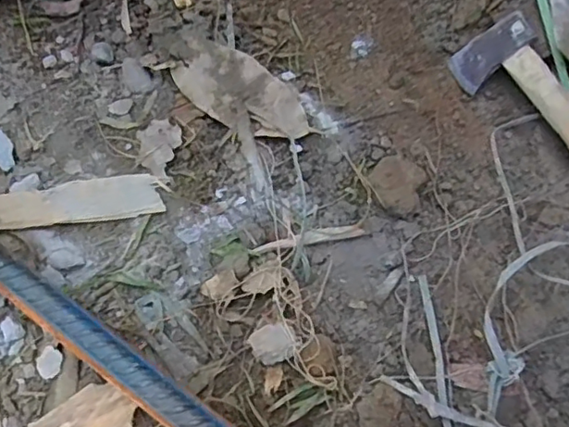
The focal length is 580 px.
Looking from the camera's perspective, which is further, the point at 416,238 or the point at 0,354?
the point at 416,238

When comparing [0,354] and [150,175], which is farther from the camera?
[150,175]

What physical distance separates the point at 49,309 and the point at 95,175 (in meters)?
0.158

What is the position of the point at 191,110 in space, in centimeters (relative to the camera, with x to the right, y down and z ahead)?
(-8.6, -9.4, 52.8)

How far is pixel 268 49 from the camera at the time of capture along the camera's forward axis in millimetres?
565

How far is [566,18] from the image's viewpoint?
572 millimetres

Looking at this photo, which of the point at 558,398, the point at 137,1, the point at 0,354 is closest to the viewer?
the point at 0,354

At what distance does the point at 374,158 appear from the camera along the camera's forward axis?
0.547 metres

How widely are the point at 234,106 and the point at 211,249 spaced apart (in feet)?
0.425

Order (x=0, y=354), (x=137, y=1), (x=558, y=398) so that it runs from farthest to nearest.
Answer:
(x=137, y=1), (x=558, y=398), (x=0, y=354)

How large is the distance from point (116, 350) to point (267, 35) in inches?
13.41

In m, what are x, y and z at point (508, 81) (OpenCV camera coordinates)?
(0.210, -0.126, 0.579)

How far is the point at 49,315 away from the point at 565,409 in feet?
1.332

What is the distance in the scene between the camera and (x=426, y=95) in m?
0.580

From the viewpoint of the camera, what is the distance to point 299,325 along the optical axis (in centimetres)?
48.1

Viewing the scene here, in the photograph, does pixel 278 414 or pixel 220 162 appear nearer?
pixel 278 414

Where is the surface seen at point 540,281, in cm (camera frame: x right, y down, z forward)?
(21.5, 5.7, 51.9)

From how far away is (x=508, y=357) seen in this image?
0.480 meters

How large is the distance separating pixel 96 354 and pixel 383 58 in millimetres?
389

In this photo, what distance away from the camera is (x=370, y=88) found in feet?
1.879

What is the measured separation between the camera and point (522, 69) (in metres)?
0.557

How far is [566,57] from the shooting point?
55.8 cm
